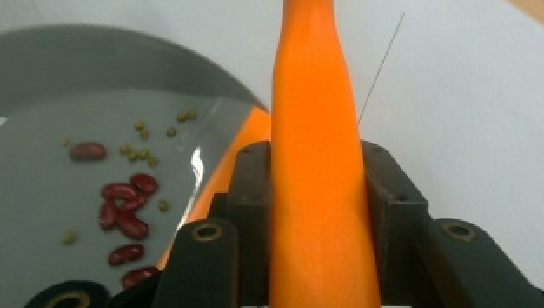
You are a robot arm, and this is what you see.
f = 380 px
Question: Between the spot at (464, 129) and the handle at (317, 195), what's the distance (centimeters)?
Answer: 16.6 centimeters

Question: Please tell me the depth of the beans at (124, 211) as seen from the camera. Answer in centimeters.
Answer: 18.3 centimeters

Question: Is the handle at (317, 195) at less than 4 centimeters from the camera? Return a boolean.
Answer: False

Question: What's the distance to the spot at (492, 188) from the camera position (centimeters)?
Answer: 19.6 centimeters

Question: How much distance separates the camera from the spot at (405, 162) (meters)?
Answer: 0.202 meters

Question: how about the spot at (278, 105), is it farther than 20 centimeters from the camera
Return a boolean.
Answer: False

